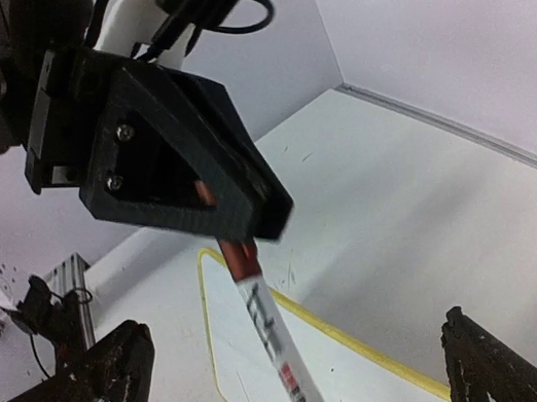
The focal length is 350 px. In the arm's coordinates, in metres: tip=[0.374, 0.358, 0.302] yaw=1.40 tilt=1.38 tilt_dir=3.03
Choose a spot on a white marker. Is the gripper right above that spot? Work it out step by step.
White marker: pixel (271, 329)
Spot straight below the gripper: below the image
Offset right in the image ≈ -0.015 m
Offset up in the image ≈ 0.013 m
Image right, in the arm's axes = (cos(yaw), sin(yaw)) = (cos(1.40), sin(1.40)) = (0.170, 0.985)
Image up, in the arm's axes = (-sin(yaw), cos(yaw)) = (-0.985, 0.170)
Move = offset right * image right + offset up * image up = -0.015 * (0.170, 0.985) + 0.013 * (-0.985, 0.170) = (-0.015, -0.013) m
Target = tip + move = (0.374, 0.358) + (-0.015, -0.013) = (0.359, 0.345) m
Length of the move = sqrt((-0.015)^2 + (-0.013)^2) = 0.01985 m
Lined up (within 0.02 m)? 0.01985 < 0.02, so yes
